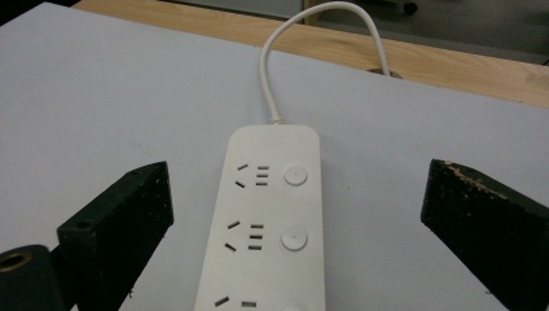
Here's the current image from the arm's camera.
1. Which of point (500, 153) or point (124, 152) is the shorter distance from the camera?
point (500, 153)
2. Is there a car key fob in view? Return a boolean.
False
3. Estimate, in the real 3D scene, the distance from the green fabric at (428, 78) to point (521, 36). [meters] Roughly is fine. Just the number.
Can't see any green fabric.
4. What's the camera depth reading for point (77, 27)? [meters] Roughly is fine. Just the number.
0.43
